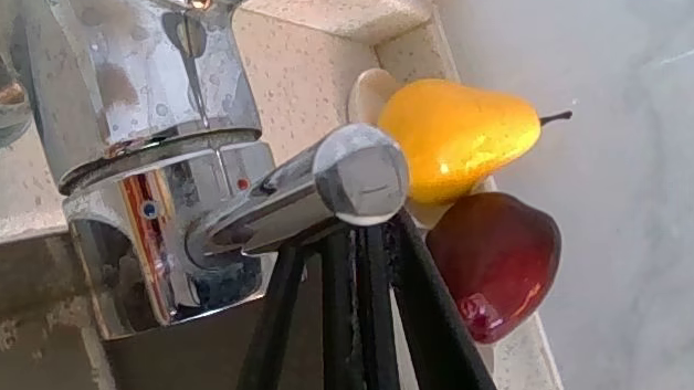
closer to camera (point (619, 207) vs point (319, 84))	point (319, 84)
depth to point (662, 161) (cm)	50.2
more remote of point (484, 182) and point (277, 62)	point (484, 182)
